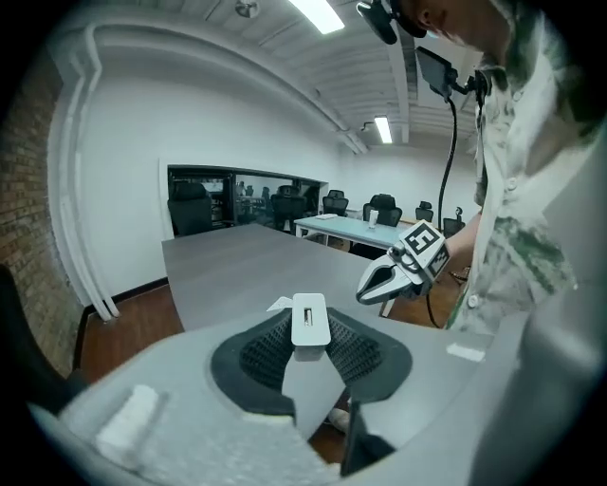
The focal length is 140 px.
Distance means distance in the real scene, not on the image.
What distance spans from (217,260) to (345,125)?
9.712 ft

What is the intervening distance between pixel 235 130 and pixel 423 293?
2.174 meters

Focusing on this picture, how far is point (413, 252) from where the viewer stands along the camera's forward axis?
0.216 metres

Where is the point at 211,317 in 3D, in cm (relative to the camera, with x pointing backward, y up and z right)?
(-31.4, -20.6, -24.4)

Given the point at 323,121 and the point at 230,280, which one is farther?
the point at 323,121

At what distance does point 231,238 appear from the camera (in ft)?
2.855

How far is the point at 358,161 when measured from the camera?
11.344ft

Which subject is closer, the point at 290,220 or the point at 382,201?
the point at 382,201

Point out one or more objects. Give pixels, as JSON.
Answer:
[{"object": "white charger", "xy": [310, 319]}]

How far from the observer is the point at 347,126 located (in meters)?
2.237

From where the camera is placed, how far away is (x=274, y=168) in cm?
209.2

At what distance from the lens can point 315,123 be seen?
97.36 inches

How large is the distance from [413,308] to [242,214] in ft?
8.369

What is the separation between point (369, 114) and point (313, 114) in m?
1.358

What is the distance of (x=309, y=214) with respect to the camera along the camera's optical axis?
11.829 ft

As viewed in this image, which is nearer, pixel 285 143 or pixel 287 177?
pixel 285 143

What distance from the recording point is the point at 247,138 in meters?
1.570

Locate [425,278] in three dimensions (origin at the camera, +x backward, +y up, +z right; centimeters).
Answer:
(-20.3, -6.8, 21.4)
